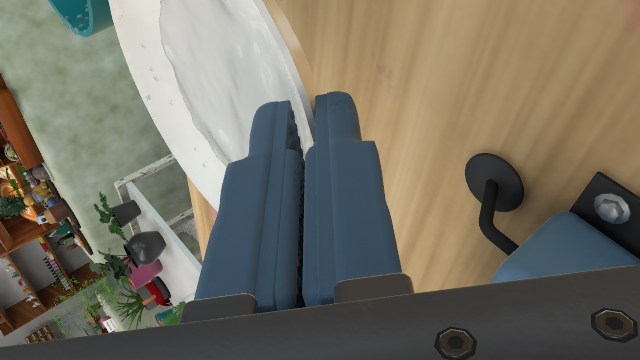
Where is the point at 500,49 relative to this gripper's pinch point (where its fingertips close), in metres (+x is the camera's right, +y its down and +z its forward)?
(0.086, -0.048, 0.085)

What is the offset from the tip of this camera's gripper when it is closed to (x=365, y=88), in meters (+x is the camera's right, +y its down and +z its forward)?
(0.031, -0.045, 0.172)

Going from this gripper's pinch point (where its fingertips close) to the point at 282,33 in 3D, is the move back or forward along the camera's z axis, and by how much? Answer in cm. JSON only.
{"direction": "back", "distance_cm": 2.0}

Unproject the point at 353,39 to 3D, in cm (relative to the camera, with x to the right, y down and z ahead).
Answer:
(2.0, -8.5, 31.2)

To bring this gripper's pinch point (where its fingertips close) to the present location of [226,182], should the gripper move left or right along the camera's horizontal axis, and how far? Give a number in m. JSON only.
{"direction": "left", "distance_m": 0.018}

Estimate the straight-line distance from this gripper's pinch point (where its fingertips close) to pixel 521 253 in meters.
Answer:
0.123

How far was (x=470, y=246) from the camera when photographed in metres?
0.321

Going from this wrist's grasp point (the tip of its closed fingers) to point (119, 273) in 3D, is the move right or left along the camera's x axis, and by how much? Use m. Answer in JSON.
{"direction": "left", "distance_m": 0.683}

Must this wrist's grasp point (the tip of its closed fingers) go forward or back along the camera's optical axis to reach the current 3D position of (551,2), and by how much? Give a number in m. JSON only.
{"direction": "forward", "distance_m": 0.056}

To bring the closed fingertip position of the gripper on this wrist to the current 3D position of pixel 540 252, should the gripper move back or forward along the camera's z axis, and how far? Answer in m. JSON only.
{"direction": "forward", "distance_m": 0.071}

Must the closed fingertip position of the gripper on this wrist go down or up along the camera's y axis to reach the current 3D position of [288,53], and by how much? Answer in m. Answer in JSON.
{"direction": "up", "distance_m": 0.020}

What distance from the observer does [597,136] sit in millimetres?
222

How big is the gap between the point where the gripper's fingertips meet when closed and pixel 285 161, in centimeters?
3.5

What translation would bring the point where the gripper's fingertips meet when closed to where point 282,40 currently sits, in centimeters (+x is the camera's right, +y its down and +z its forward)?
(-0.7, -2.3, -2.3)

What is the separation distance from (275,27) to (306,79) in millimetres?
18

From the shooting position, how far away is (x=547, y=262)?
22.1 cm

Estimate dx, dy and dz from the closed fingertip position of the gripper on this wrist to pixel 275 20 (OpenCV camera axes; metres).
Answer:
(-0.009, -0.029, -0.020)

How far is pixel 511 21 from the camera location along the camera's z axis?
22.7cm

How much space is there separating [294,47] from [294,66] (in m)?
0.011
